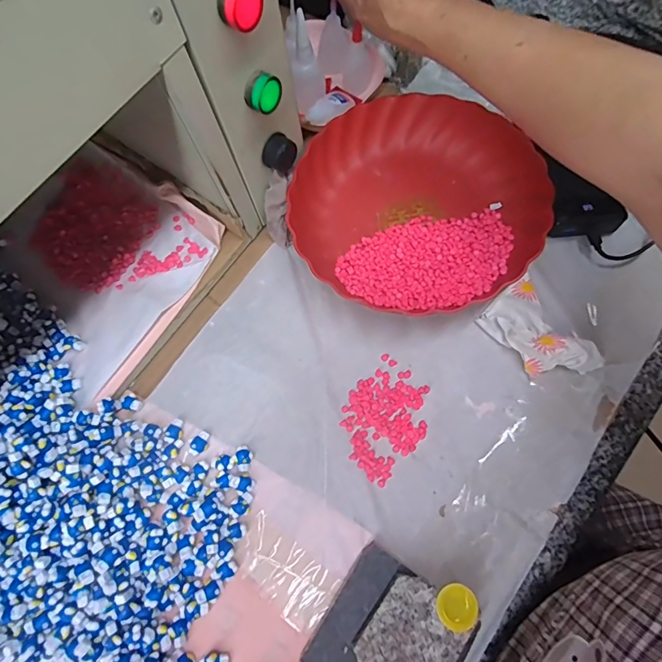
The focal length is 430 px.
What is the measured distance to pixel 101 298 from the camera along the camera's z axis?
0.434 meters

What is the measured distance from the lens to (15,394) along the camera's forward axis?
0.382 metres

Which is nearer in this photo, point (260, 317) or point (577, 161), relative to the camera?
point (577, 161)

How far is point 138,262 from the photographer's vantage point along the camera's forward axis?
0.445 meters

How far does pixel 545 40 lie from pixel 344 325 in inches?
10.63

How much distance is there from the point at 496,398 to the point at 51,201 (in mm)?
519

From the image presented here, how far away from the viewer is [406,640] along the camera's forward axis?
0.304 metres

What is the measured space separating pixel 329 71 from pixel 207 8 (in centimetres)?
28.8

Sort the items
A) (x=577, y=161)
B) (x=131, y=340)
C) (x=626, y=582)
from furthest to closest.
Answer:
(x=131, y=340) > (x=577, y=161) > (x=626, y=582)

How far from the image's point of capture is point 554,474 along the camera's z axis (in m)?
0.363

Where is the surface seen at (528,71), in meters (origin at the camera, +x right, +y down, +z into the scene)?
(0.140, -0.185, 0.305)

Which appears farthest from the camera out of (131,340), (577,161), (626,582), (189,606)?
(131,340)

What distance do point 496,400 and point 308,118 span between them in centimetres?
36.0

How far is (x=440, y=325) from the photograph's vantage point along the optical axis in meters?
0.415

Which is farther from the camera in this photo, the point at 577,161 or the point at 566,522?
the point at 566,522

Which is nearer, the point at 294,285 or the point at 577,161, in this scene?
the point at 577,161

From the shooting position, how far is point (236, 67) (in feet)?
1.009

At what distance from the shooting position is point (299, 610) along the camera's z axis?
1.138 ft

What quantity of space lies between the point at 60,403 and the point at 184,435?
0.369ft

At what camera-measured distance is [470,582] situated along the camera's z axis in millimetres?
345

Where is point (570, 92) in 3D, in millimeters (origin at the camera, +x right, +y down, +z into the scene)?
(161, -160, 287)

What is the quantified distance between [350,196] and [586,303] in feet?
0.872

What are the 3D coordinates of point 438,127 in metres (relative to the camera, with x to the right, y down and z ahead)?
(0.117, -0.221, 0.467)
